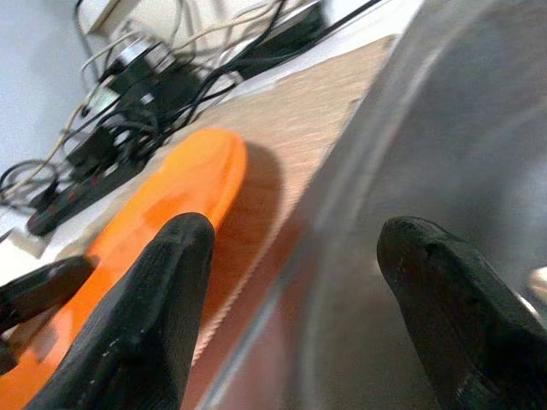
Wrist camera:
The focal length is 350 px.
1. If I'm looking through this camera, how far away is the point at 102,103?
58.8 cm
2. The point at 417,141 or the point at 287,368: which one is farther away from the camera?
the point at 417,141
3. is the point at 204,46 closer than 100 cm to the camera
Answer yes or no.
yes
